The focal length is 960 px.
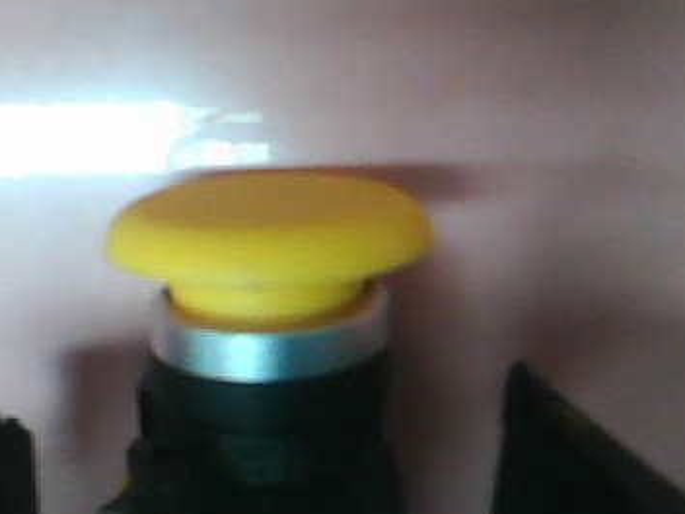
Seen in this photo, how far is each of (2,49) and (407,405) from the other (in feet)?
0.259

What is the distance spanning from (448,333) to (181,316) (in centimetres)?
4.9

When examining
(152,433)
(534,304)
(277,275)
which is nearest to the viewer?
(277,275)

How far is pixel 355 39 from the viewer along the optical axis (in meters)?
0.134

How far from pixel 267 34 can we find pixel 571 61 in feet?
0.138

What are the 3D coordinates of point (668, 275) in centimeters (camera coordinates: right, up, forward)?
(4.6, -0.2, 14.2)

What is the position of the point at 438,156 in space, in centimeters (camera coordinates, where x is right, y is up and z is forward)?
(1.4, 1.4, 13.8)

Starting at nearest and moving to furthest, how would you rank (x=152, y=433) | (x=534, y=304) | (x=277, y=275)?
(x=277, y=275) < (x=152, y=433) < (x=534, y=304)

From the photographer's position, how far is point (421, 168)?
0.454 ft

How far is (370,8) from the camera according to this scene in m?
0.134

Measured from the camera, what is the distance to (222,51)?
13.4 centimetres

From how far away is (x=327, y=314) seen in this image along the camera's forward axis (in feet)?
0.355

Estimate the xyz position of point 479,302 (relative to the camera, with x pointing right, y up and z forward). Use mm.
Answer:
(20, -7, 142)

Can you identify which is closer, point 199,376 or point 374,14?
point 199,376

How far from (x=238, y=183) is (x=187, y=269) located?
0.024m

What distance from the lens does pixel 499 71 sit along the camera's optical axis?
13.6 centimetres

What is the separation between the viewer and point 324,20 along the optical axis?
13.4 centimetres

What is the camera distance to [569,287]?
0.142 m

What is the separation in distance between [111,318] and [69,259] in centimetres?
1.1

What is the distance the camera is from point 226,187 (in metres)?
0.120

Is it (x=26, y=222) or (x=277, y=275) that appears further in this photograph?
(x=26, y=222)

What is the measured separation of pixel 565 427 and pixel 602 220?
0.044 metres
